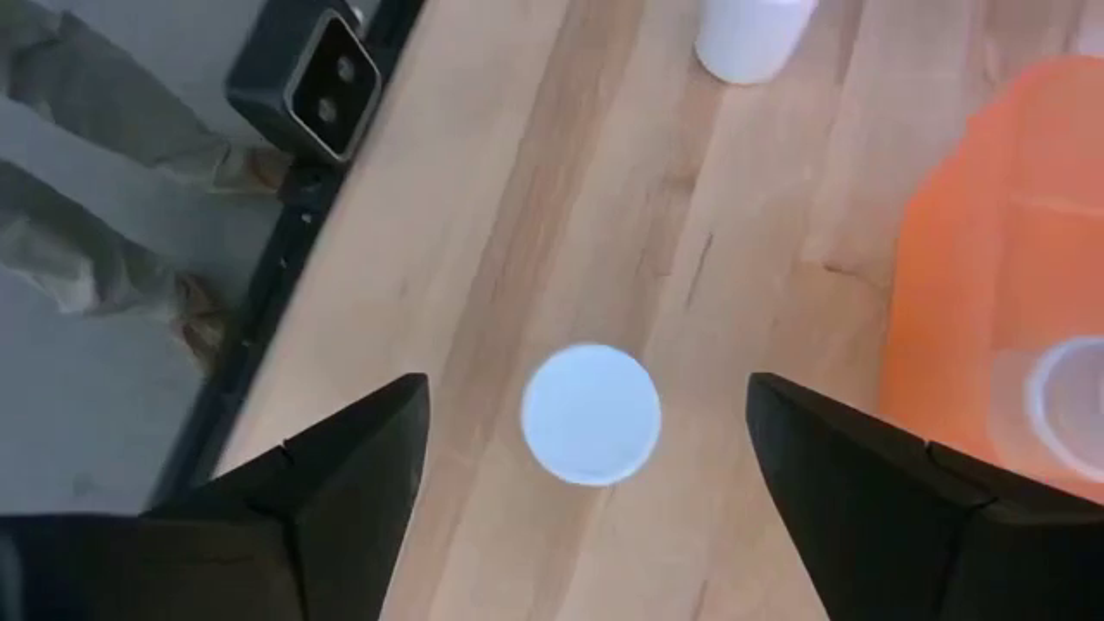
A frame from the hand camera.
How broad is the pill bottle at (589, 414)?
1.4 in
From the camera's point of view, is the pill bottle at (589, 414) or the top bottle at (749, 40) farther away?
the top bottle
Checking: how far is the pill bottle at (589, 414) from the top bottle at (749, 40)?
6.3 in
